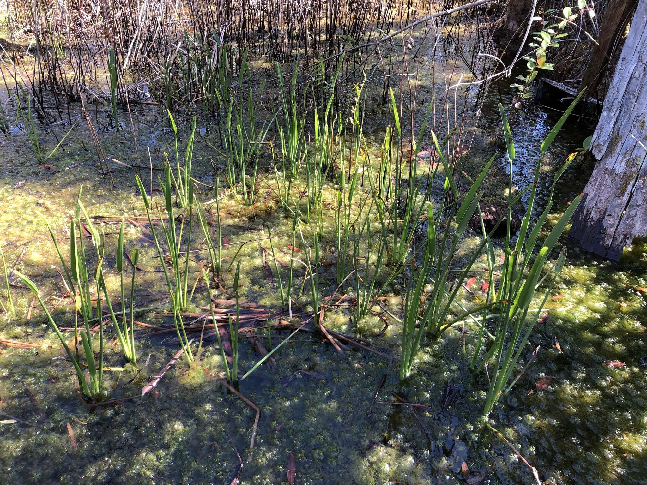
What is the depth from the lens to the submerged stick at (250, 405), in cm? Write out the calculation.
Edge pixels: (220, 374), (252, 448)
True span across the view ~ 23.6 cm
Span in pixels = sqrt((252 - 220)**2 + (448 - 374)**2) = 81 px
Focal length ~ 430 px
Depth = focal length * true span / span in pixels = 430 * 23.6 / 81 = 125.3 cm
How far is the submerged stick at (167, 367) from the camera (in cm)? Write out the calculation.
Edge pixels: (190, 342), (141, 395)
True span across the view ~ 22.2 cm
Span in pixels = sqrt((190 - 141)**2 + (395 - 342)**2) = 72 px
Depth = focal length * true span / span in pixels = 430 * 22.2 / 72 = 132.6 cm
